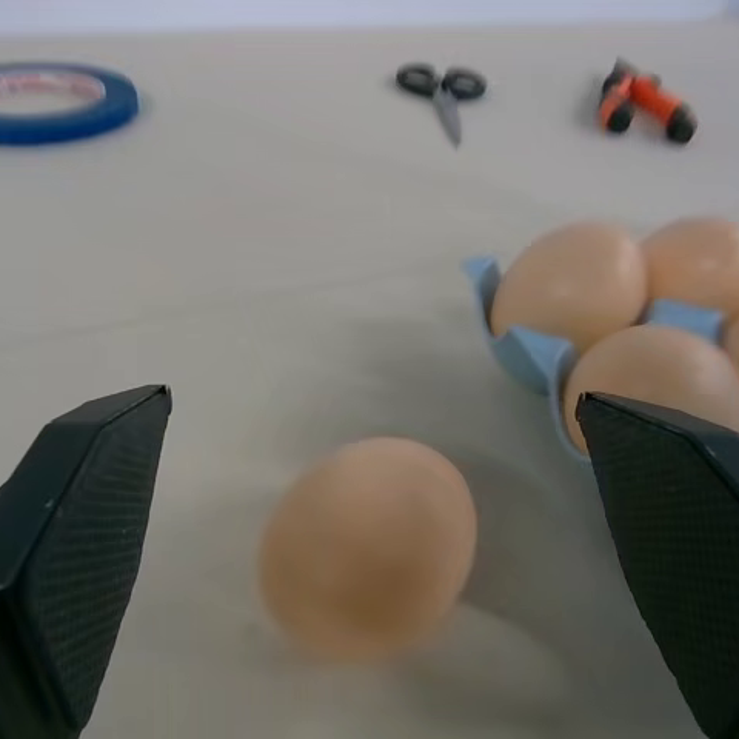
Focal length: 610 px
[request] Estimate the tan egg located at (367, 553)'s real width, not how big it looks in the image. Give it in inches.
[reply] Approx. 1.5 inches
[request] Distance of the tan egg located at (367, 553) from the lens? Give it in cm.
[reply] Approx. 11.4 centimeters
